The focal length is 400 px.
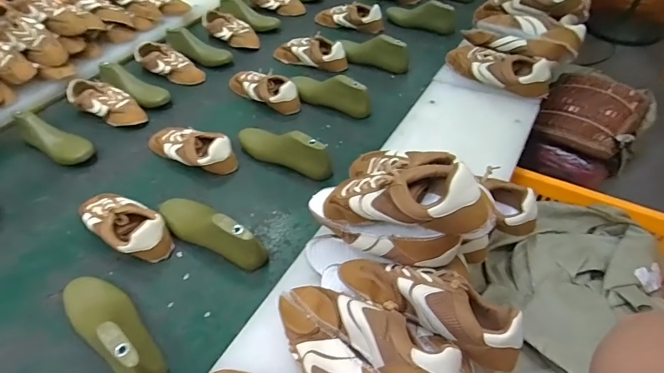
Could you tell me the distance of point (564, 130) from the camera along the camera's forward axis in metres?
1.00

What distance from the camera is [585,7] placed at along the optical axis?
1000 millimetres

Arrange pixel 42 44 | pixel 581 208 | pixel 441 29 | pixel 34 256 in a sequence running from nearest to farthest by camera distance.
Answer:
pixel 34 256 → pixel 581 208 → pixel 42 44 → pixel 441 29

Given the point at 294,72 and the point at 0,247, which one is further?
the point at 294,72

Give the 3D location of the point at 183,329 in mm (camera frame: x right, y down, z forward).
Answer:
(-226, 219, 611)

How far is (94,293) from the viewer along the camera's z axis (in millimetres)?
608

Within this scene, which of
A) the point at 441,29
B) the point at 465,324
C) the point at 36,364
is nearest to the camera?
the point at 465,324

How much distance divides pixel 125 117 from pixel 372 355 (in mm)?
830

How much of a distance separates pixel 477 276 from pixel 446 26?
763 millimetres

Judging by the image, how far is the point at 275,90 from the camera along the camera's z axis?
0.97m

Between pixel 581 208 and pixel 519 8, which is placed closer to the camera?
pixel 581 208

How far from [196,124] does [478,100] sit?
0.66 meters

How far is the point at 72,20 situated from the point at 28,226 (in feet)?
1.93

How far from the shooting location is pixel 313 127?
956 mm

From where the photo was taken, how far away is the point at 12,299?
64.9 cm

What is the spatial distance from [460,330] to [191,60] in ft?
3.37

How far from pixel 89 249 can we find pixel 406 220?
586mm

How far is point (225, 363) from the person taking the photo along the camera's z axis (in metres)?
0.53

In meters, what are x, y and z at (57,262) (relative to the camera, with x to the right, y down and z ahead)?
(-0.480, 0.133, 0.700)

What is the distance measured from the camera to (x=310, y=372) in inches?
17.93

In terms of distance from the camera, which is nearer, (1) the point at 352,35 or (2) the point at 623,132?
(2) the point at 623,132

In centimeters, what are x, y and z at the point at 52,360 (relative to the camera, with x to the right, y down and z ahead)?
(-40.7, 25.4, 58.4)

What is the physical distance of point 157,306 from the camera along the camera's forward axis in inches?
25.15
